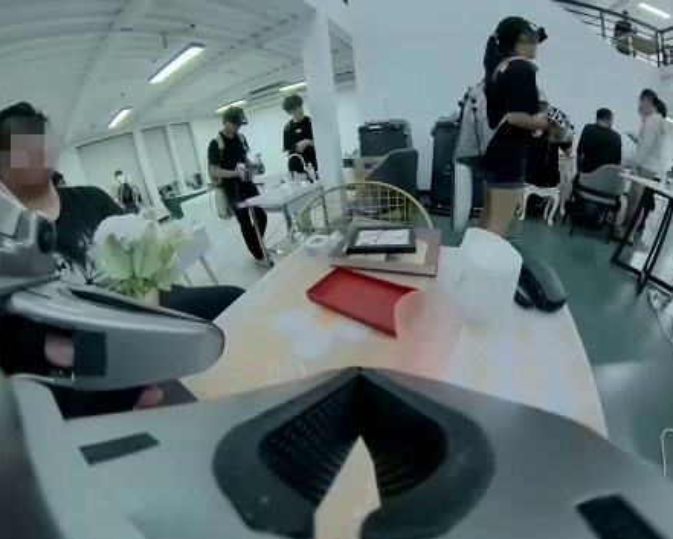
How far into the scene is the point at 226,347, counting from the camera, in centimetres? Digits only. 36.9
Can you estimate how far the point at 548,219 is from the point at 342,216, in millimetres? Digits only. 2363
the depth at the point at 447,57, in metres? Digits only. 1.860
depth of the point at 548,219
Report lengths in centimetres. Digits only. 183.9
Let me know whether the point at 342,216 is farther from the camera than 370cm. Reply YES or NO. NO
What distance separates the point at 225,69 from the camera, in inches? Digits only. 111.1
